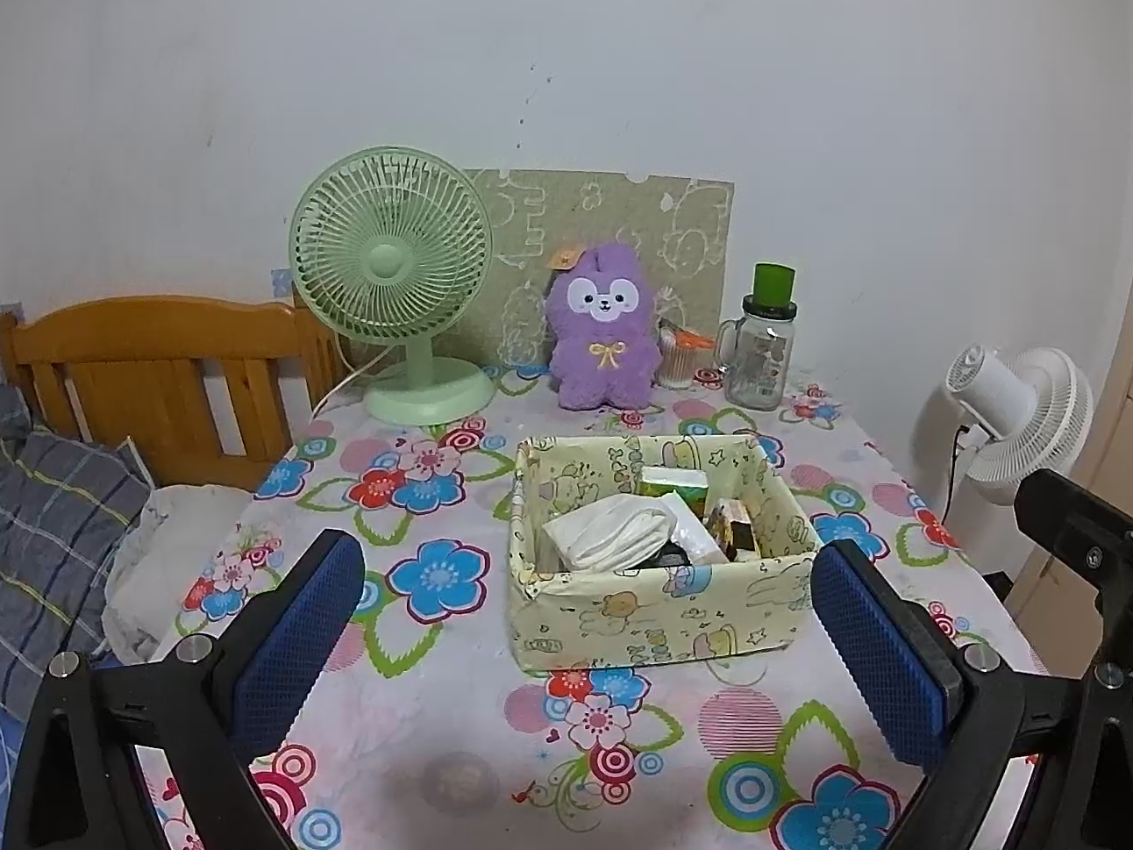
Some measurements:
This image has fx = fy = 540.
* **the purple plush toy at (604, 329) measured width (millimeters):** 126
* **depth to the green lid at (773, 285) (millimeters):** 642
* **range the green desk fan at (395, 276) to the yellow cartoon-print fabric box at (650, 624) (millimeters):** 401
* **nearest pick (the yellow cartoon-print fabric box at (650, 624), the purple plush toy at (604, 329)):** yellow cartoon-print fabric box
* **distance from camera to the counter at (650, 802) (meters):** 0.241
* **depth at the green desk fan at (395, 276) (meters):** 0.515
